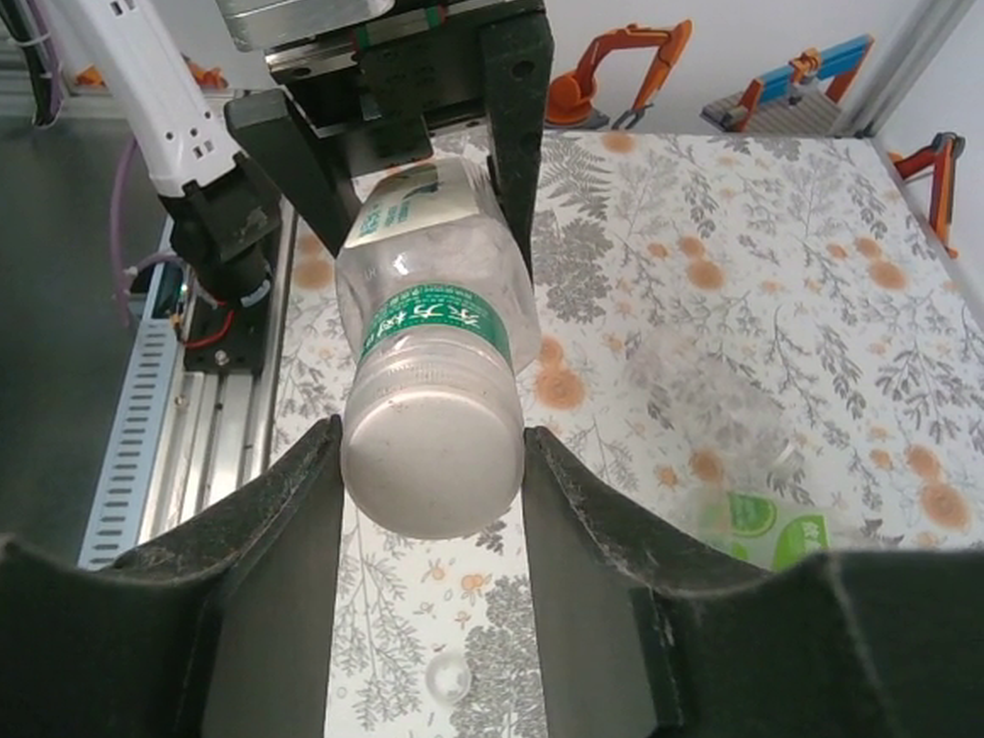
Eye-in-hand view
**Question:** What gripper opening do I need for the white cap seen at [431, 462]?
[a] 15.4 cm
[b] 3.6 cm
[c] 1.8 cm
[d] 7.5 cm
**Answer:** [b] 3.6 cm

**Question:** Estimate how far from the lens the green label seen at [431, 304] is.
[a] 74.3 cm
[b] 27.6 cm
[c] 16.8 cm
[d] 45.2 cm
**Answer:** [c] 16.8 cm

**Question:** Find the depth of the white cap seen at [431, 462].
[a] 22.5 cm
[b] 13.7 cm
**Answer:** [b] 13.7 cm

